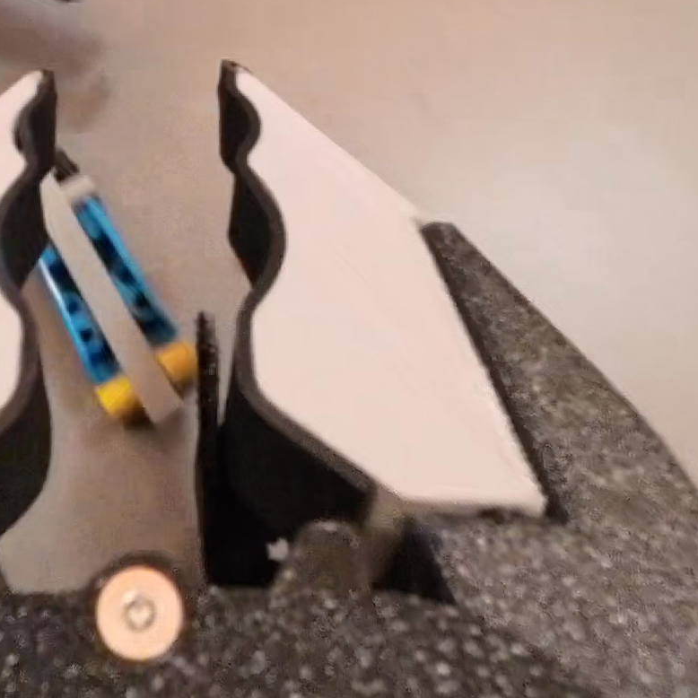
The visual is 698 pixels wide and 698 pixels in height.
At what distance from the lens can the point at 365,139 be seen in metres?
0.208

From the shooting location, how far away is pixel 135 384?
0.167m

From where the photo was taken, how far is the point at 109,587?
0.204 ft

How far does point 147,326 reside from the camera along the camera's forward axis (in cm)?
17.7

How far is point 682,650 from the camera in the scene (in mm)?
69

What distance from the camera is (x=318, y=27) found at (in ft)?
0.710

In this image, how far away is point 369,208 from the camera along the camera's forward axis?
9.9 centimetres
